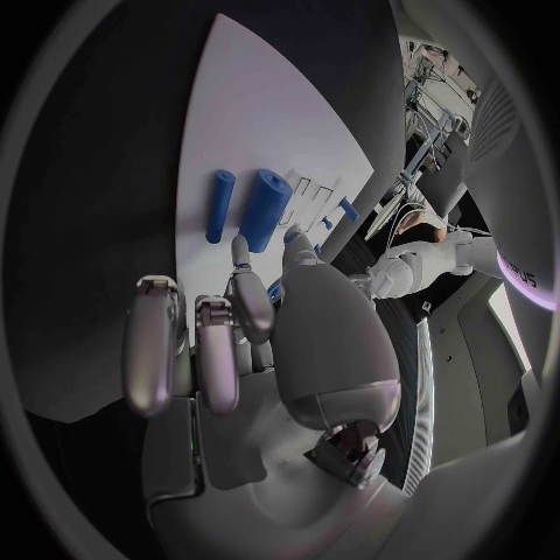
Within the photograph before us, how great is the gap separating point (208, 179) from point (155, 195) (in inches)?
1.53

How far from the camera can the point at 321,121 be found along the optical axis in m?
0.12

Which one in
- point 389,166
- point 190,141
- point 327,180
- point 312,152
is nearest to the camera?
point 190,141

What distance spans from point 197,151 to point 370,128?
0.25 metres

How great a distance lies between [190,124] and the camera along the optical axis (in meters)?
0.07

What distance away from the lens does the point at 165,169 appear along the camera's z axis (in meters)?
0.08

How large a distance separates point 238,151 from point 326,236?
1.115ft

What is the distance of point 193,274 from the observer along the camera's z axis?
161 millimetres

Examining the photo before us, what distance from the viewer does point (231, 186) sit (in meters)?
0.10

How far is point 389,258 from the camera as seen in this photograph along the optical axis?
0.37 m

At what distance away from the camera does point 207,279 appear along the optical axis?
0.19 meters

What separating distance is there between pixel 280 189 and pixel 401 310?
3.02 meters

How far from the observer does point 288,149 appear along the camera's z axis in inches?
5.03

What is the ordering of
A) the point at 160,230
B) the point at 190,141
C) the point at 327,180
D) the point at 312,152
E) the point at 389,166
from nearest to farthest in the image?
1. the point at 190,141
2. the point at 160,230
3. the point at 312,152
4. the point at 327,180
5. the point at 389,166

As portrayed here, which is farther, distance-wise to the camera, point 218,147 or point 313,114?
point 313,114

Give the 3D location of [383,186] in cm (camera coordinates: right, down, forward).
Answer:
(38.9, -26.9, 45.2)

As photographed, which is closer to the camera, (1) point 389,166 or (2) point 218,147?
(2) point 218,147

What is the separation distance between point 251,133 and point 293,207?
94mm

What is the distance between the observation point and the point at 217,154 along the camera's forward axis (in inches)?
3.61

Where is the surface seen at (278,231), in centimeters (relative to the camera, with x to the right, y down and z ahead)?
(0.4, -5.5, 22.2)

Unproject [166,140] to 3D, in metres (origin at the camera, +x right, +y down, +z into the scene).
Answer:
(-0.064, -0.066, 0.066)

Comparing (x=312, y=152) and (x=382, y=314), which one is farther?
(x=382, y=314)
